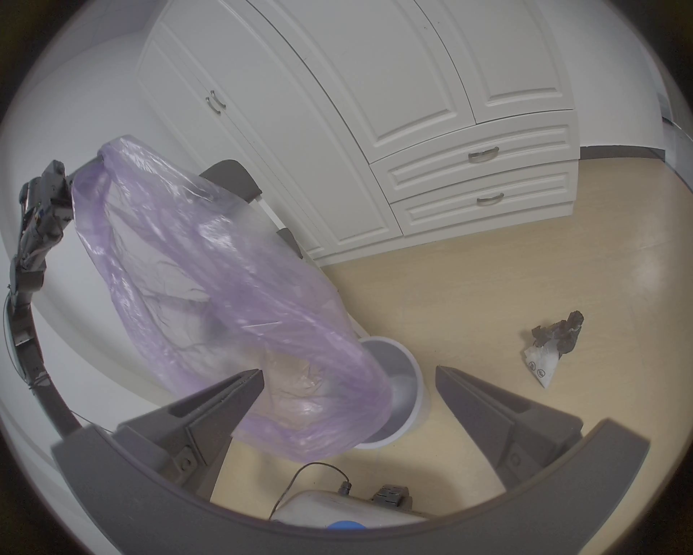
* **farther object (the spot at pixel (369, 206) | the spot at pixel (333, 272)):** The spot at pixel (333, 272).
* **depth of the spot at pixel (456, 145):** 482 mm.
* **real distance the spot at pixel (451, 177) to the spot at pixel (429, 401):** 730 mm.
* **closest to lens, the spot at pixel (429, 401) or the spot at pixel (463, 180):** The spot at pixel (429, 401).
